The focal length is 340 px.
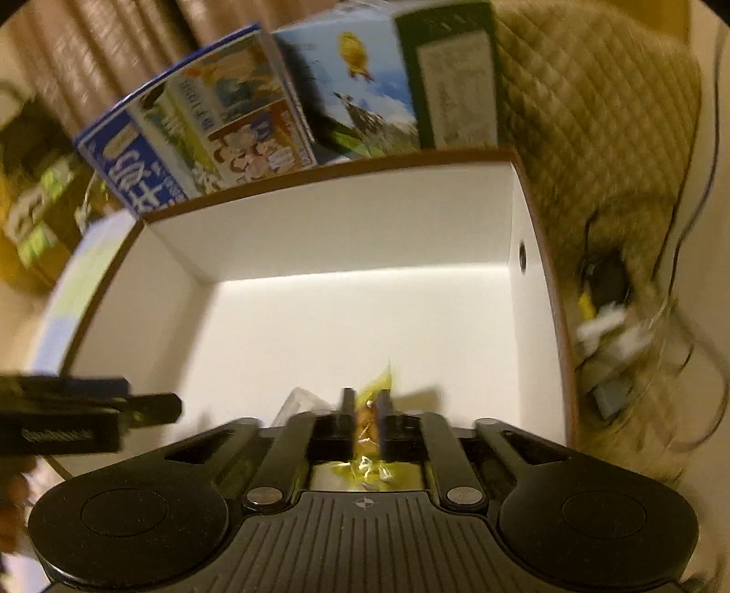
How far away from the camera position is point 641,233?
1.503 ft

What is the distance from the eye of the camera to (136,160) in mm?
337

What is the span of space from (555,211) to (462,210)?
35.2 cm

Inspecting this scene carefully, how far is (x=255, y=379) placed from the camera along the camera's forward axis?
0.930 ft

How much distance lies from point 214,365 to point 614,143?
1.983 ft

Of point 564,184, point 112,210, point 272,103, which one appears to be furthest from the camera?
point 112,210

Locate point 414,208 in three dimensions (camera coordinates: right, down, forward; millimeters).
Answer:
(37, -78, 240)

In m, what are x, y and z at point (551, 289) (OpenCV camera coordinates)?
(0.085, -0.012, 0.138)

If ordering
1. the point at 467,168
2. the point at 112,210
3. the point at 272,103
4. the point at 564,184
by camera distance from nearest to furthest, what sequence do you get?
1. the point at 467,168
2. the point at 272,103
3. the point at 564,184
4. the point at 112,210

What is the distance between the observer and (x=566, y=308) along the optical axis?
1.844 feet

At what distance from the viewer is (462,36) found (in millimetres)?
217

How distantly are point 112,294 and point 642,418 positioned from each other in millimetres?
741

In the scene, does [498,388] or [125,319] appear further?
[125,319]

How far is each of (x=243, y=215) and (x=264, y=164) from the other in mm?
192

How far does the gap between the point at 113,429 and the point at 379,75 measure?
0.324 meters

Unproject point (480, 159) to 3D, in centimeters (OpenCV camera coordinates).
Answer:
(7.4, -10.0, 19.5)

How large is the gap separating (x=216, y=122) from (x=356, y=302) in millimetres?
290

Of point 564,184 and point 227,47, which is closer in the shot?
point 227,47

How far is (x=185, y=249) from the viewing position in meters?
0.316

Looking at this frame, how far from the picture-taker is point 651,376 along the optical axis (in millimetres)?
452

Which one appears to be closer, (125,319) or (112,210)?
(125,319)

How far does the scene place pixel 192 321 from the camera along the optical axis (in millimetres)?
343

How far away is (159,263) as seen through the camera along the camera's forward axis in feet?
1.020
